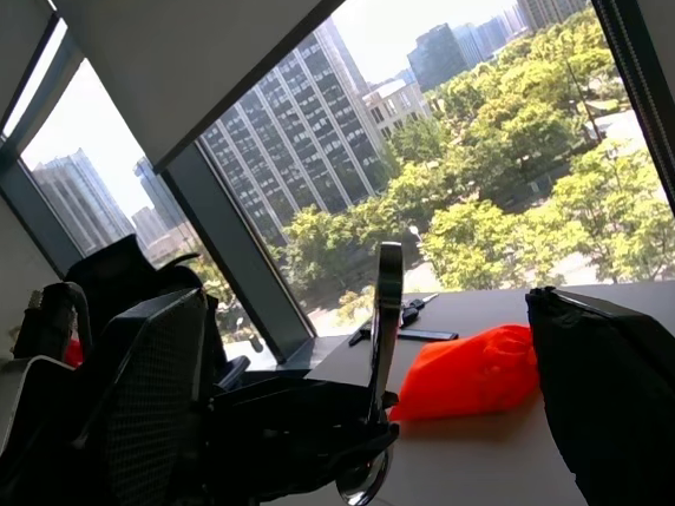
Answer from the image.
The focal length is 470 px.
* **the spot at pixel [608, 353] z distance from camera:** 3in
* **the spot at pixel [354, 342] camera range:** 32in
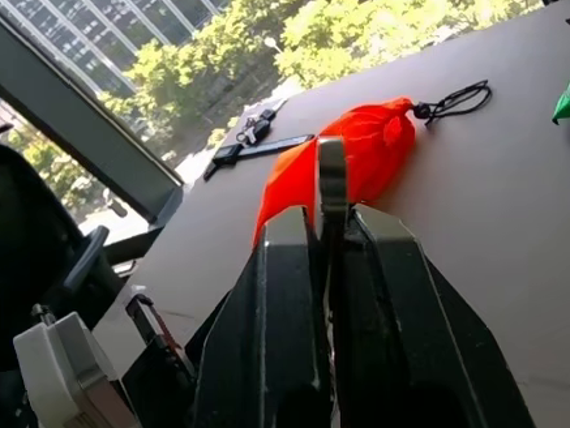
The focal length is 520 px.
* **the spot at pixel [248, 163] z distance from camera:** 30in
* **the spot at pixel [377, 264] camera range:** 3in
